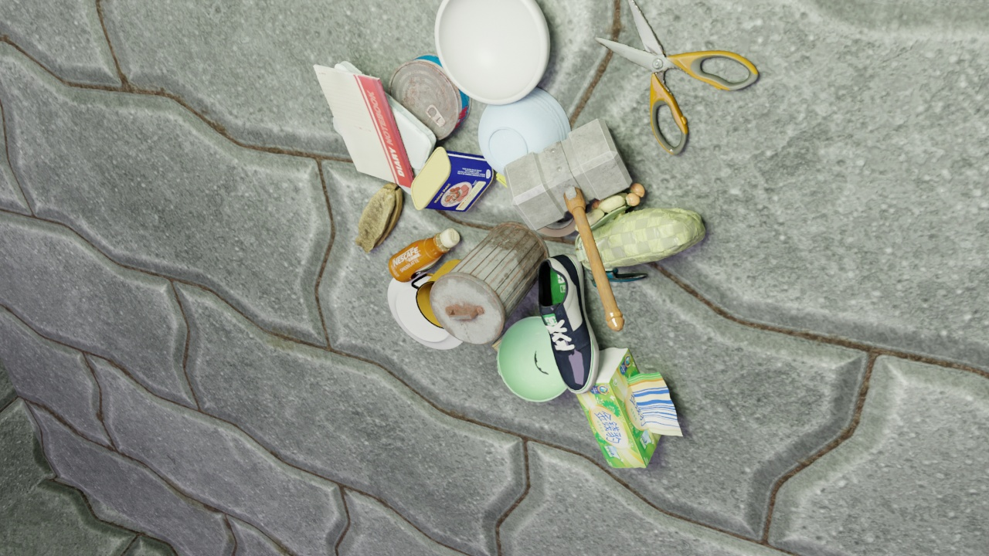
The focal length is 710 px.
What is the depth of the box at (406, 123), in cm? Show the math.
Opposite edges: (343, 60), (424, 165)
Physical size ≈ 22.1 cm
Size in pixels = √((424 − 343)² + (165 − 60)²) = 133 px
Distance from the camera = focal length × physical size ÷ size in pixels = 710 × 22.1 ÷ 133 = 118.0 cm
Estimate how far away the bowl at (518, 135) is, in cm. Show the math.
Opposite edges: (480, 149), (560, 105)
Physical size ≈ 14.1 cm
Size in pixels = √((560 − 480)² + (149 − 105)²) = 91 px
Distance from the camera = focal length × physical size ÷ size in pixels = 710 × 14.1 ÷ 91 = 110.0 cm
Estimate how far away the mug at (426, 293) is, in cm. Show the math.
Opposite edges: (455, 259), (437, 327)
Physical size ≈ 12.9 cm
Size in pixels = √((455 − 437)² + (327 − 259)²) = 70 px
Distance from the camera = focal length × physical size ÷ size in pixels = 710 × 12.9 ÷ 70 = 130.8 cm
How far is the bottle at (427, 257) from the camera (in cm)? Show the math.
Opposite edges: (390, 274), (458, 231)
Physical size ≈ 14.6 cm
Size in pixels = √((458 − 390)² + (274 − 231)²) = 80 px
Distance from the camera = focal length × physical size ÷ size in pixels = 710 × 14.6 ÷ 80 = 129.6 cm
